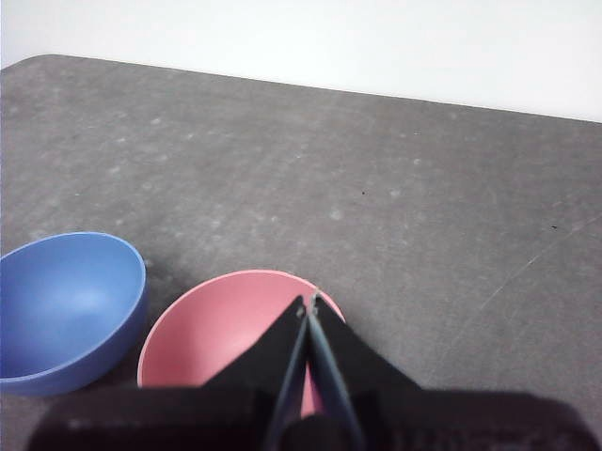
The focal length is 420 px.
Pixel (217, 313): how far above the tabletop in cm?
4.3
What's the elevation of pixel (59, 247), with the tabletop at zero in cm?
6.4
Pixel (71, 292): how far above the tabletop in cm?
2.2
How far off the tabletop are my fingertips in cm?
23.0
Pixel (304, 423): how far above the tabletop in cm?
26.0
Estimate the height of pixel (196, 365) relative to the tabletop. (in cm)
2.3
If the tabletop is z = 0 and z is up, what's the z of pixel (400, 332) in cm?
0.0
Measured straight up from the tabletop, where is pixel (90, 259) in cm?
4.7
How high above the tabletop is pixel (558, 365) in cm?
0.0
